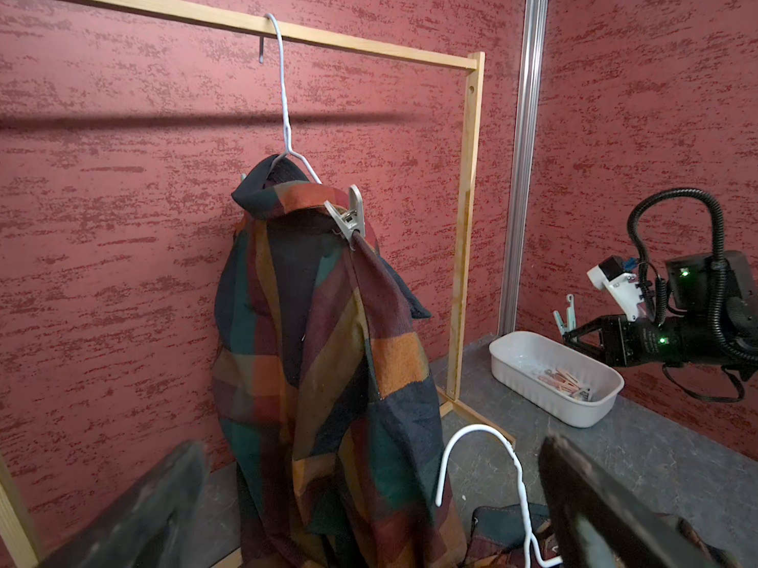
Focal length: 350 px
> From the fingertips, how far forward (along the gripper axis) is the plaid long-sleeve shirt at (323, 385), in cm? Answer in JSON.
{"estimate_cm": 13.1}
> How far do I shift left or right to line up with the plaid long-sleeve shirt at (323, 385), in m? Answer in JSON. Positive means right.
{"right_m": -0.037}
